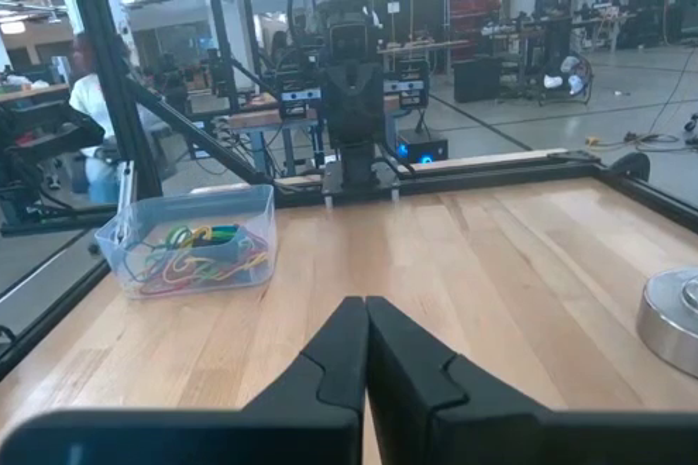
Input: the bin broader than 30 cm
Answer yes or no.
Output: no
